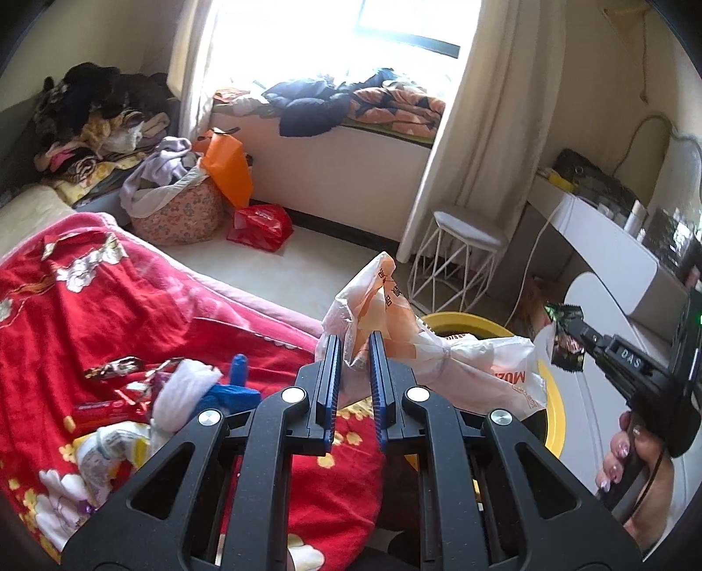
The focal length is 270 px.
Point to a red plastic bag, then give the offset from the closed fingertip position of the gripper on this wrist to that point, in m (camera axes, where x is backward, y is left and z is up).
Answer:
(261, 226), offset (-1.210, 0.465, 0.309)

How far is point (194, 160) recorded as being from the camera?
45.24 inches

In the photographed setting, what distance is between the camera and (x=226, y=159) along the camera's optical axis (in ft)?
3.886

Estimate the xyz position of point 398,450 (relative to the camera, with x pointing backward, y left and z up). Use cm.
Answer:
(-6.7, -1.4, -5.0)

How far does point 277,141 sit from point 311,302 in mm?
939

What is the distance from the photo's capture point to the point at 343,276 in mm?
1320

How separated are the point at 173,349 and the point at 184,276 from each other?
145 millimetres

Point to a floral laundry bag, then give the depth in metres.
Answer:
(180,215), 1.128 metres

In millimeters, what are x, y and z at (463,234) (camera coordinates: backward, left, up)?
(-925, -414, 166)

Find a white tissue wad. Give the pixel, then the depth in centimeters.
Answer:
(180, 395), 15.6 centimeters

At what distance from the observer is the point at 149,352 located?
0.235 m

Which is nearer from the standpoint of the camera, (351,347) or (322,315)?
(351,347)

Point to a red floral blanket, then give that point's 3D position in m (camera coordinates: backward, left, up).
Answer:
(132, 308), at (-0.255, 0.274, -0.036)

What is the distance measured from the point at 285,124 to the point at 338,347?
4.889 ft

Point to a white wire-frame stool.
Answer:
(469,228)

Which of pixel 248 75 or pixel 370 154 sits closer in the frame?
pixel 370 154

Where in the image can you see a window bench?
(342, 167)

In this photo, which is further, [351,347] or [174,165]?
[174,165]

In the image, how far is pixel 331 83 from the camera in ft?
3.873

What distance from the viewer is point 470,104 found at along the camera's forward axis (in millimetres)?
864

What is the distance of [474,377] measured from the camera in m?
0.139

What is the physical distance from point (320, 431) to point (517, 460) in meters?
0.055

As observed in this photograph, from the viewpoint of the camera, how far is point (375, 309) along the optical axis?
122 millimetres
